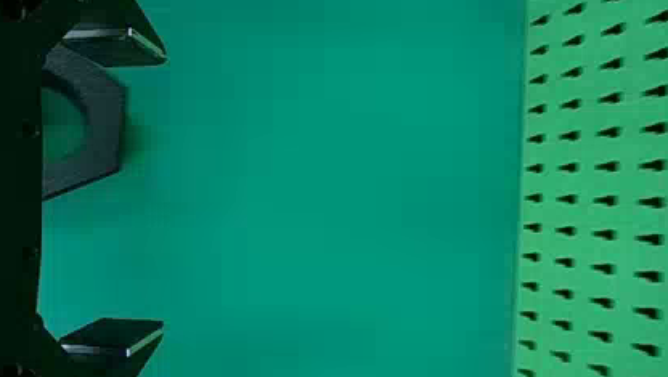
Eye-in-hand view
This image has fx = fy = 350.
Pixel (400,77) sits 52.0 centimeters from the camera.
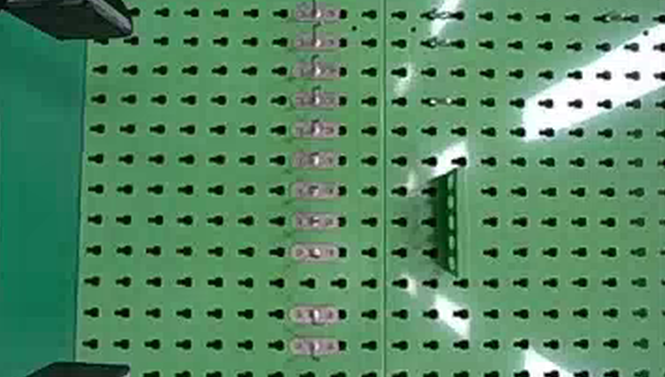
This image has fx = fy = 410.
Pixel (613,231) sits 66.4 centimeters from the camera.
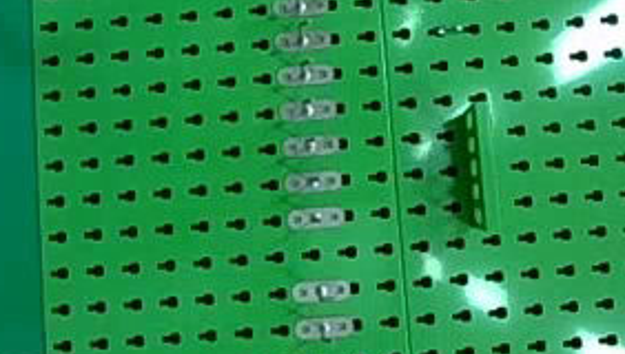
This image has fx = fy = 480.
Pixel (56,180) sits 68.6 centimeters from the camera.
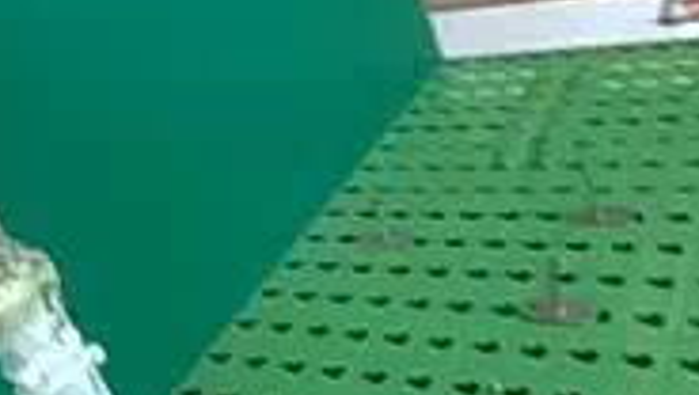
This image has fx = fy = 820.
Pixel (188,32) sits 93.2 centimeters from the camera.
